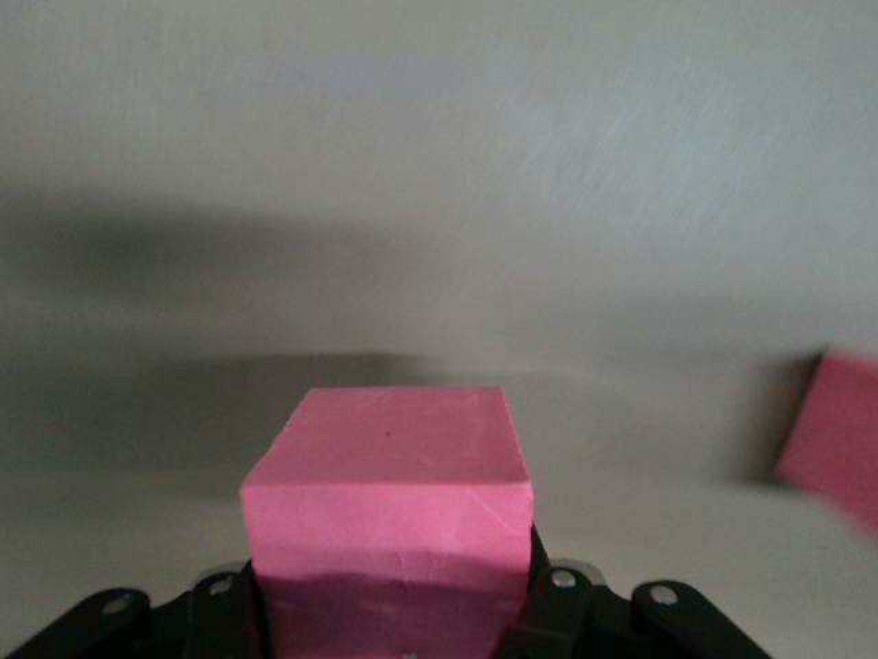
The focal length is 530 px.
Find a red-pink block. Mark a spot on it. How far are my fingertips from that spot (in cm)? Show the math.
Where the fingertips would meet: pixel (407, 525), depth ≈ 16.4 cm
Red-pink block: pixel (388, 501), depth ≈ 10.7 cm
Ahead = object depth − fingertip depth = 10.7 − 16.4 = -5.7 cm
Right of the fingertips ≈ 0.0 cm
Down from the fingertips ≈ -2.6 cm
Distance = √(ahead² + right² + down²) = √((-5.7)² + 0.0² + (-2.6)²) = 6.3 cm
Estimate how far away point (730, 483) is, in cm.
24.4
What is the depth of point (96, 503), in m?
0.226
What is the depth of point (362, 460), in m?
0.116
